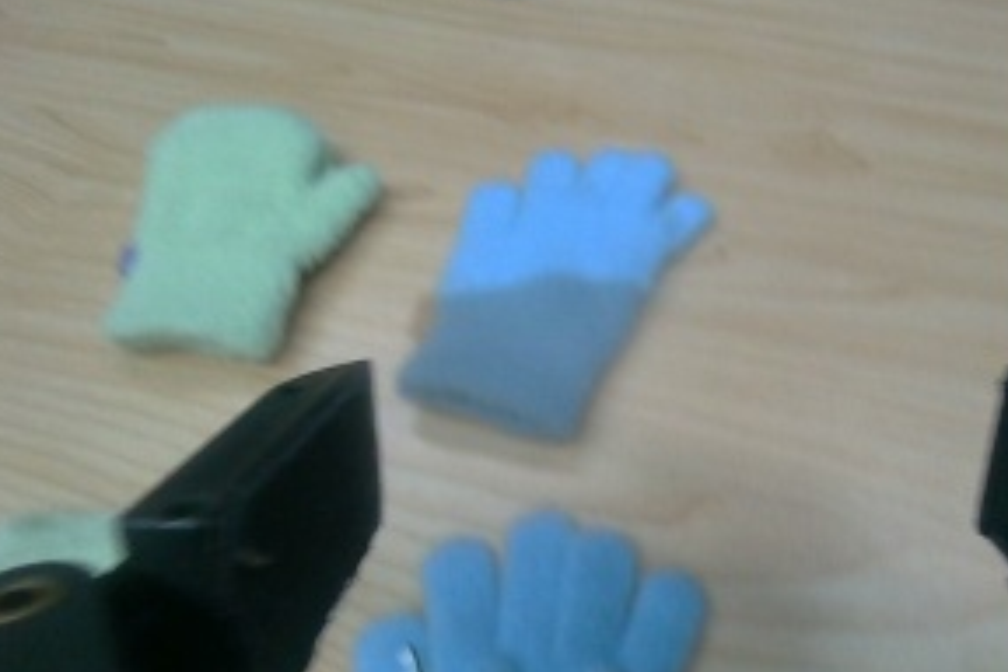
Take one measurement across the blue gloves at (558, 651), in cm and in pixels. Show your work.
Real span ≈ 8.8 cm
Edge pixels: (358, 651), (694, 651)
Span in the image = 694 - 358 = 336 px
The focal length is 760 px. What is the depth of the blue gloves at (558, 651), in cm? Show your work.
Depth = focal length * real span / span in the image = 760 * 8.8 / 336 = 19.9 cm
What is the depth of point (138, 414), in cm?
24.6
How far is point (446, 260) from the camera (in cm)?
28.1
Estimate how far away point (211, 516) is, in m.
0.06
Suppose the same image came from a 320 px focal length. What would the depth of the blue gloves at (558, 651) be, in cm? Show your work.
Depth = focal length * real span / span in the image = 320 * 8.8 / 336 = 8.4 cm
